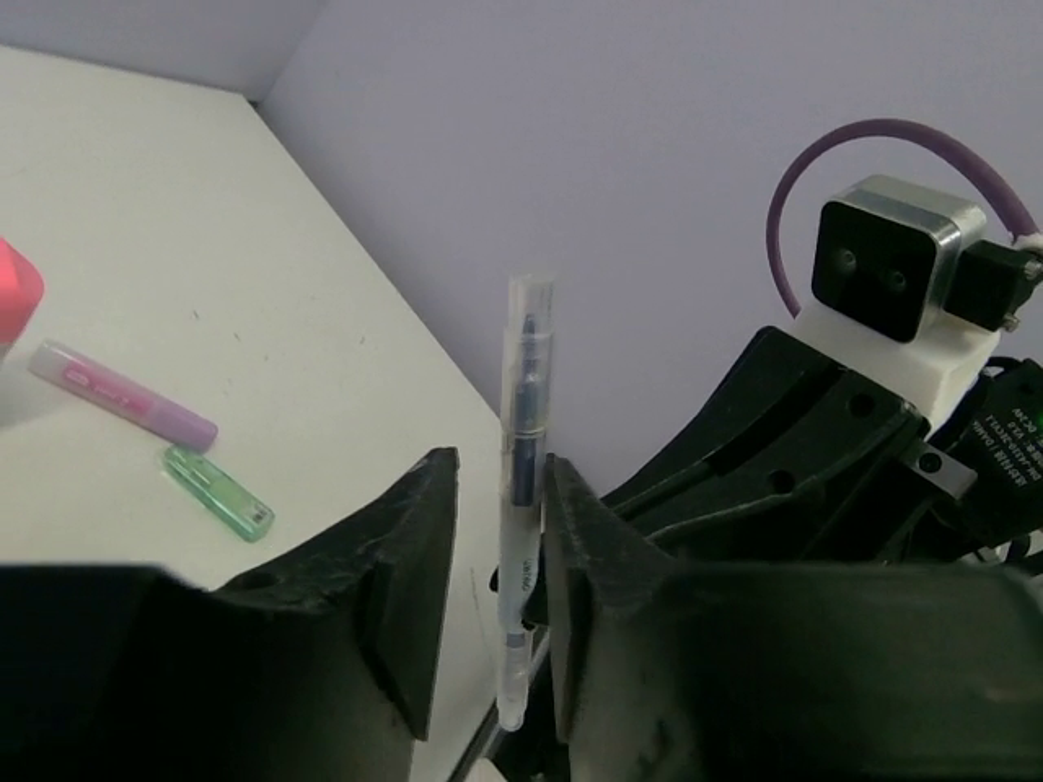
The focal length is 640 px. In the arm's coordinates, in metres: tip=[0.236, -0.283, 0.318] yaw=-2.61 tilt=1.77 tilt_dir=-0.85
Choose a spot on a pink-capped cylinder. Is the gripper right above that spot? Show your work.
Pink-capped cylinder: pixel (56, 362)
Going straight down, the gripper lands at: (495, 468)
Offset right in the image ≈ -0.131 m
Offset up in the image ≈ 0.223 m
Image right, in the arm's axes = (cos(yaw), sin(yaw)) = (cos(-2.61), sin(-2.61)) = (-0.862, -0.507)
Image up, in the arm's axes = (-sin(yaw), cos(yaw)) = (0.507, -0.862)
Move = offset right × image right + offset up × image up = -0.131 × (-0.862, -0.507) + 0.223 × (0.507, -0.862) = (0.226, -0.126) m
Goal = tip + move = (0.236, -0.283) + (0.226, -0.126) = (0.462, -0.409) m
Length of the move = √(0.226² + (-0.126)²) = 0.259 m
Lined up (within 0.02 m)? 0.259 ≥ 0.02, so no
